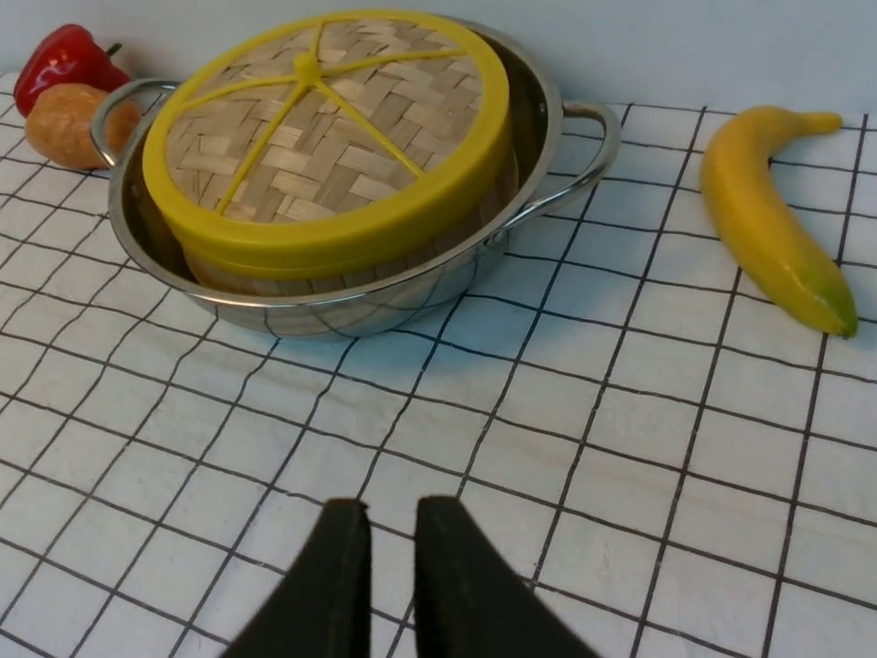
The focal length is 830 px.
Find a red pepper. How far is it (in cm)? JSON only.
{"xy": [69, 60], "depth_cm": 67.6}
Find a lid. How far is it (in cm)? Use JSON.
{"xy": [329, 140], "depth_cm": 45.2}
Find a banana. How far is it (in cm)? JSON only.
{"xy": [784, 261], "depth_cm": 42.1}
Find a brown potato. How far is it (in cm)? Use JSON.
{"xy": [57, 120], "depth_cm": 63.6}
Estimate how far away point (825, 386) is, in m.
0.404
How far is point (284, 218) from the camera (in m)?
0.436
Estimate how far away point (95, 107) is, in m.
0.633
